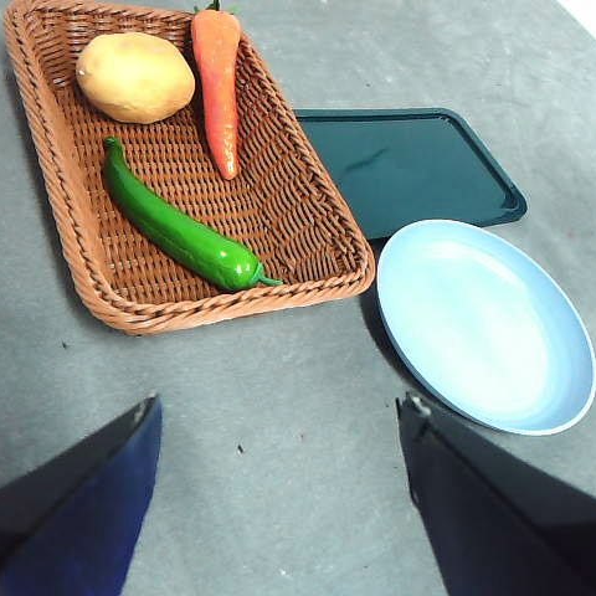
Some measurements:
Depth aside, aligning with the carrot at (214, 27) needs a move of 2.1 inches to the left and 4.5 inches up.
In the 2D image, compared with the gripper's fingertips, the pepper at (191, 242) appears higher.
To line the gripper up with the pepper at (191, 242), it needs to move 2.3 inches to the left.
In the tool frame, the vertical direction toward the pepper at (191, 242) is down.
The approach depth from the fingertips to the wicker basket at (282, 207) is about 12.1 inches.
